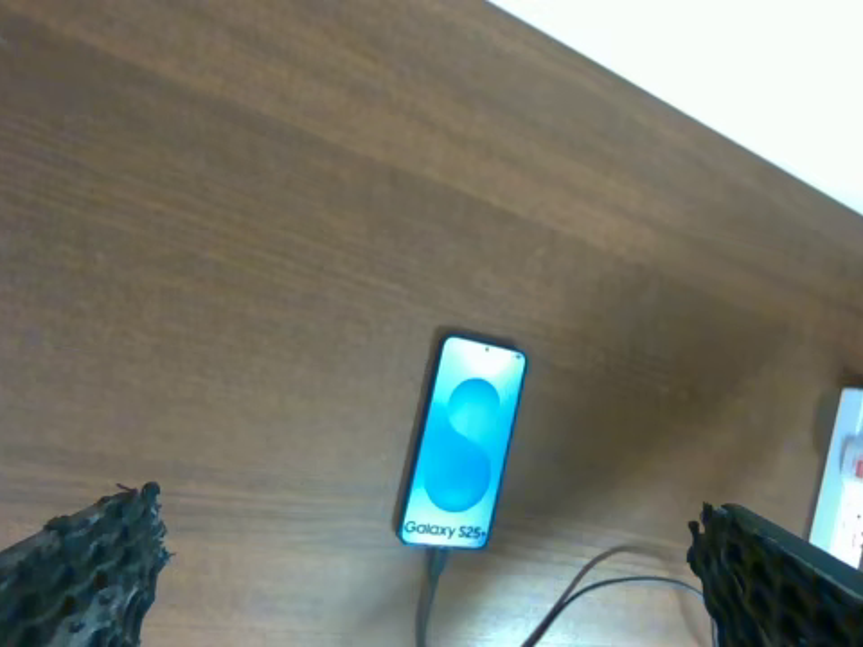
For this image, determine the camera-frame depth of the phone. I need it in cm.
44.7 cm
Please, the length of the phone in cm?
15.7 cm
